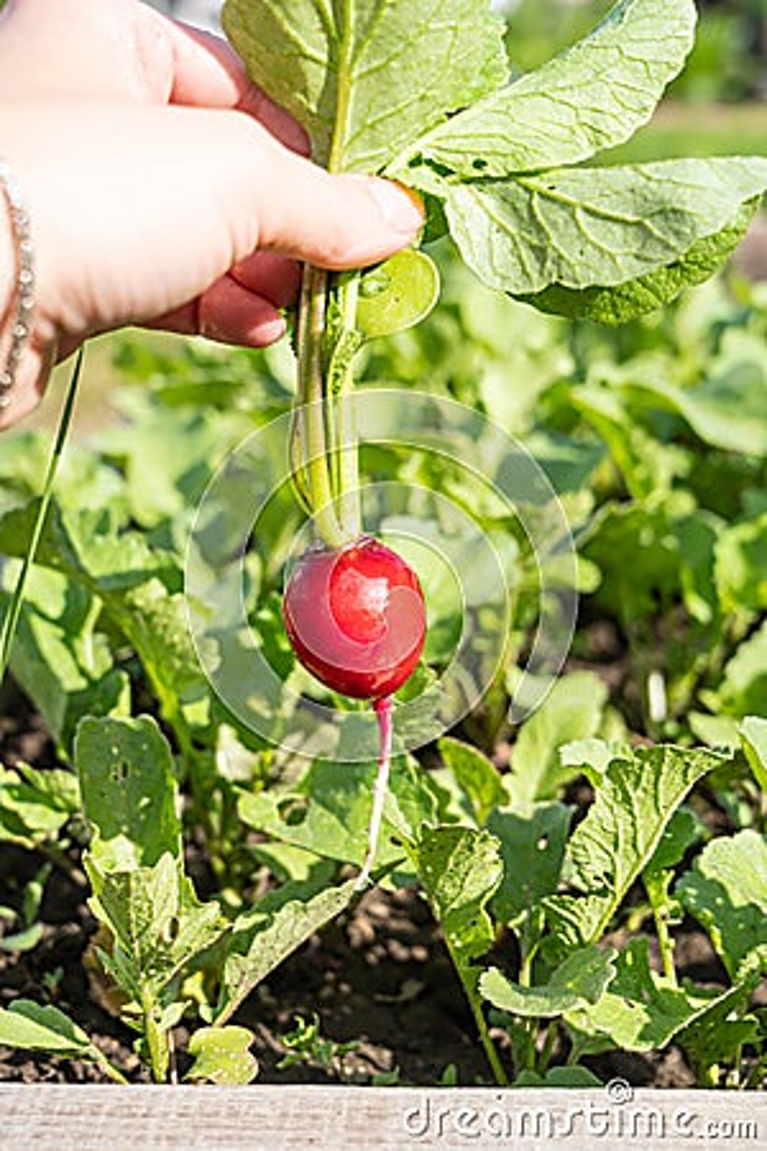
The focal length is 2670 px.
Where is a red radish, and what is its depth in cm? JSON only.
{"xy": [359, 638], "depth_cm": 53.7}
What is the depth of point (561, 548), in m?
0.727
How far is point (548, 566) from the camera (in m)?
0.724
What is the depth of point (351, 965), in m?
0.644
